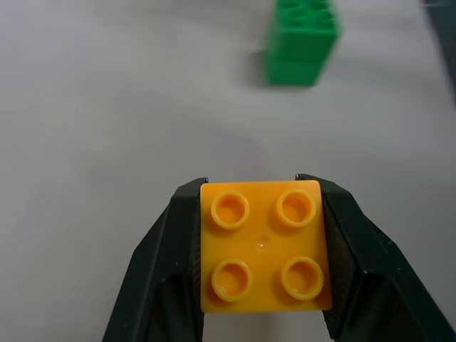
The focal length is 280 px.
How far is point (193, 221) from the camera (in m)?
0.07
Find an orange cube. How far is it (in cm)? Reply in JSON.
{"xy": [263, 245], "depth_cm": 7.3}
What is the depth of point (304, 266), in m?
0.07
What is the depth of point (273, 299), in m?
0.07
